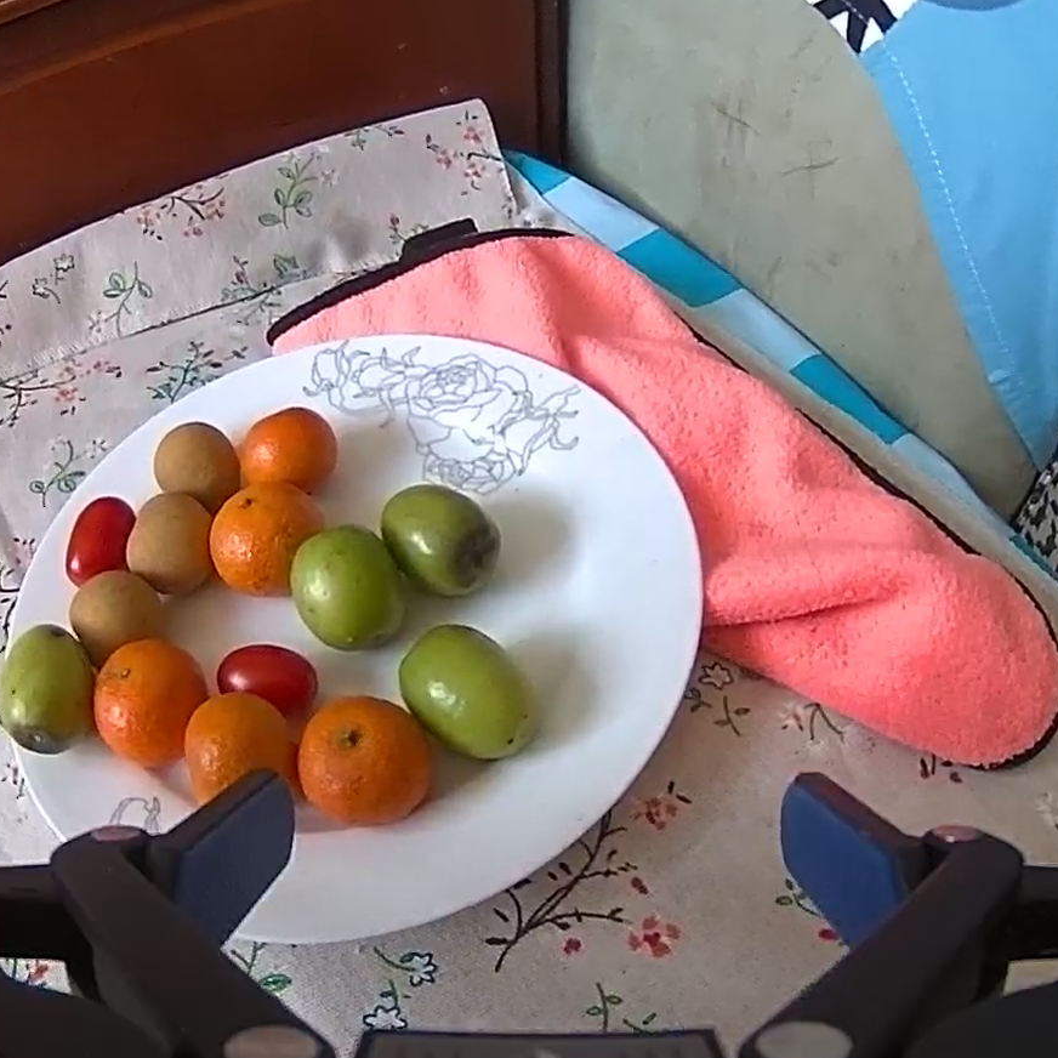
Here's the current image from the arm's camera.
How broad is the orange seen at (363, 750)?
3.1 cm
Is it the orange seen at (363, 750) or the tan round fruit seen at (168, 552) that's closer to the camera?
the orange
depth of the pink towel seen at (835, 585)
22.6 cm
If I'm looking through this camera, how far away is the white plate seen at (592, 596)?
24.6 cm
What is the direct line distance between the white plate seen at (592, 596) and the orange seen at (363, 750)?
7.9 cm
